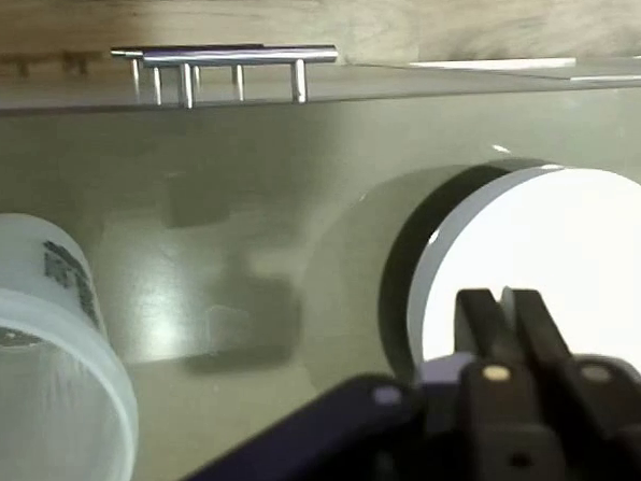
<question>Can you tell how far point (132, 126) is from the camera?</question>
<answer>around 39.7 cm</answer>
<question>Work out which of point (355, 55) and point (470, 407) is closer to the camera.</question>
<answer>point (470, 407)</answer>
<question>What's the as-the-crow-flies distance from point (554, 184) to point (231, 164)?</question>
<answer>around 16.7 cm</answer>
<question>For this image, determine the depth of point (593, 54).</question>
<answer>around 151.4 cm</answer>
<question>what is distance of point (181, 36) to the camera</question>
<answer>around 129.1 cm</answer>
